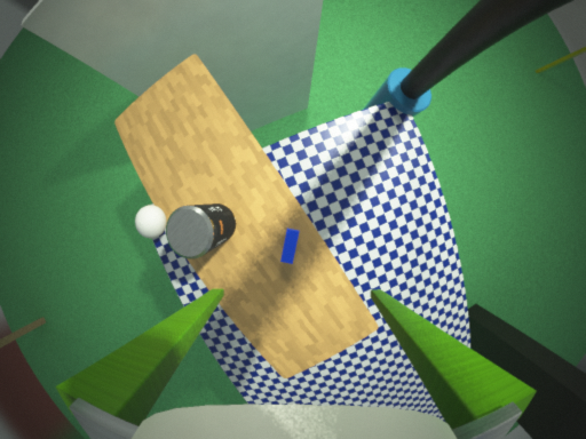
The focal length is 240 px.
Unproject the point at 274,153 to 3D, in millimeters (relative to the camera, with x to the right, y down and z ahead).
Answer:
(-31, -107, 382)

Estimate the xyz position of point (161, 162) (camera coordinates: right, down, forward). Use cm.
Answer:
(-23.6, -10.2, 38.4)

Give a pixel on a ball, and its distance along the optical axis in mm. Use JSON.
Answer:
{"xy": [150, 221], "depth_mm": 340}

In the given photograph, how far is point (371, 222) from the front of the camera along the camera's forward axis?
390mm

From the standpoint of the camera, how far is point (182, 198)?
1.275 ft

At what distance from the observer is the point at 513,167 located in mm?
1256

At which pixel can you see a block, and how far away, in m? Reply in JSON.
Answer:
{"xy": [290, 246], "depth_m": 0.374}

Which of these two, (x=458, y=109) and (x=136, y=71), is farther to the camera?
(x=458, y=109)

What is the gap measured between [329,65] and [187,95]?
45.90 inches

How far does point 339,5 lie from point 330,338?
1877mm

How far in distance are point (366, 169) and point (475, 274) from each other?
156.2 centimetres

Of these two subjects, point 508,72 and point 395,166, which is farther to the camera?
point 508,72

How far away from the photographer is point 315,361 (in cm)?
41.3

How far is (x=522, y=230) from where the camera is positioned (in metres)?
1.294

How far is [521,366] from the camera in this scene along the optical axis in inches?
28.17

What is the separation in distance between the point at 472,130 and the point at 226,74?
60.93 inches

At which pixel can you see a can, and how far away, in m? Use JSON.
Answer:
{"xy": [199, 229], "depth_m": 0.270}

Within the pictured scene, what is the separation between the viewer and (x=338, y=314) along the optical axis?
0.404 metres

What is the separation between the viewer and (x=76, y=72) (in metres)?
1.208

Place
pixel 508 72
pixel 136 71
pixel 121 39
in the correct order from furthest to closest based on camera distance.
1. pixel 508 72
2. pixel 136 71
3. pixel 121 39
